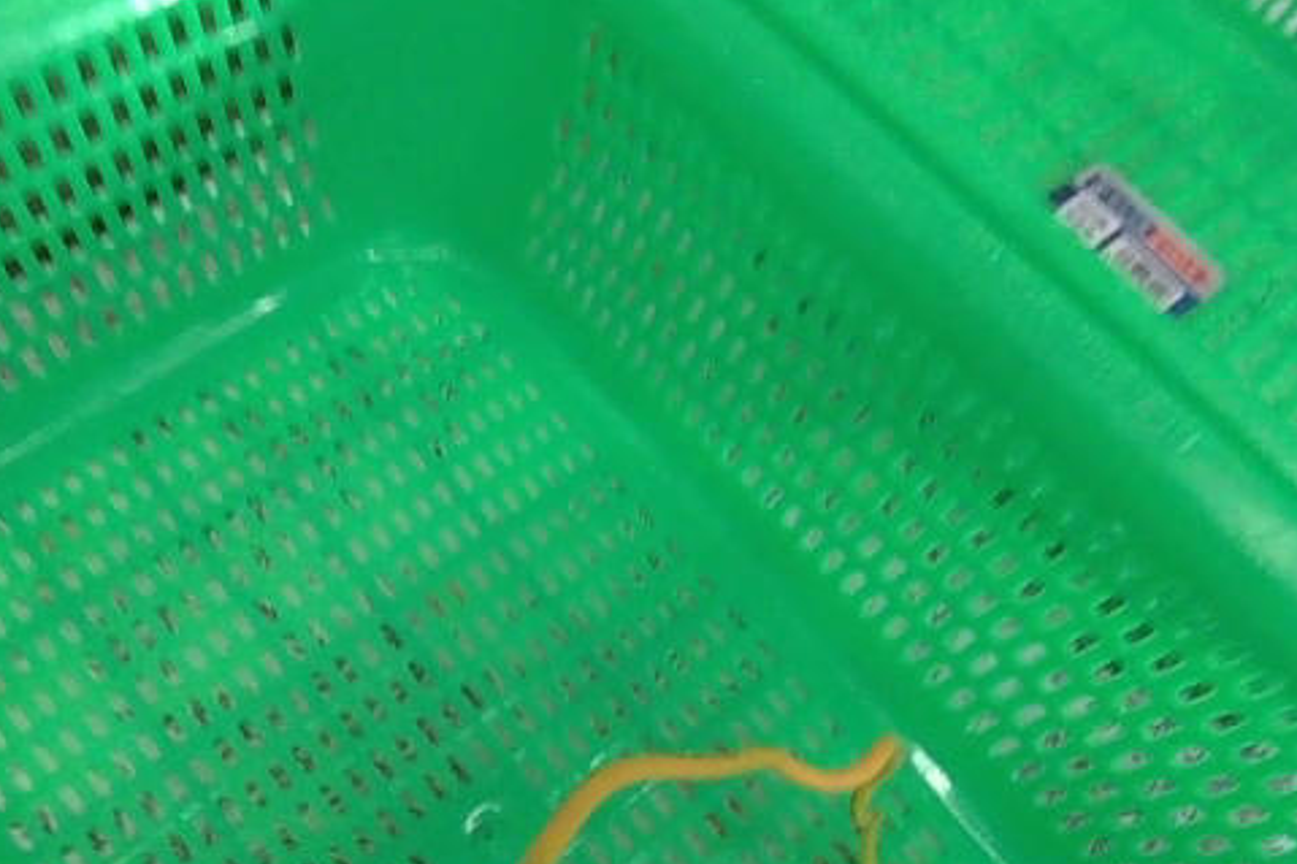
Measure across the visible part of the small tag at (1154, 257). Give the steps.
Real span ≈ 5.4 cm
Opposite edges: (1073, 182), (1202, 302)
Span in the image = √((1202 − 1073)² + (302 − 182)²) = 176 px
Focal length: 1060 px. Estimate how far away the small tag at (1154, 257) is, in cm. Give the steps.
Depth = focal length × real span / span in the image = 1060 × 5.4 / 176 = 32.5 cm
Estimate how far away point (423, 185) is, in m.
0.284
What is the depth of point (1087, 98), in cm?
34.9
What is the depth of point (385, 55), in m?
0.254
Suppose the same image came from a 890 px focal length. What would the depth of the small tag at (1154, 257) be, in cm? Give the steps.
Depth = focal length × real span / span in the image = 890 × 5.4 / 176 = 27.3 cm
